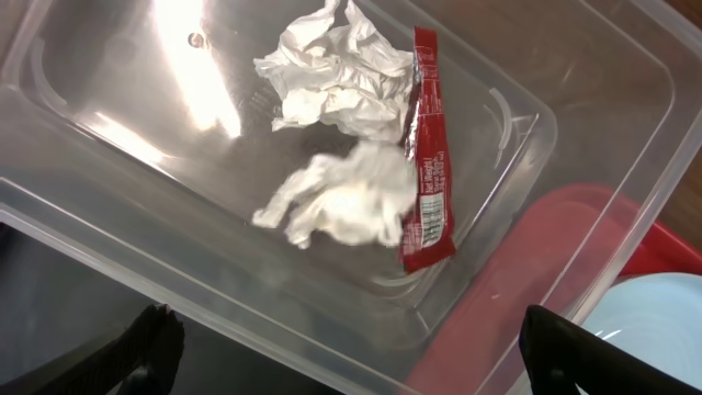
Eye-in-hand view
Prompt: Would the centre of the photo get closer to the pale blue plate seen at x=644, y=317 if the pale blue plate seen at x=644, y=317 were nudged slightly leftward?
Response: yes

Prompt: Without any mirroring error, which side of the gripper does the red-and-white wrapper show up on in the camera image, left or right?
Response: right

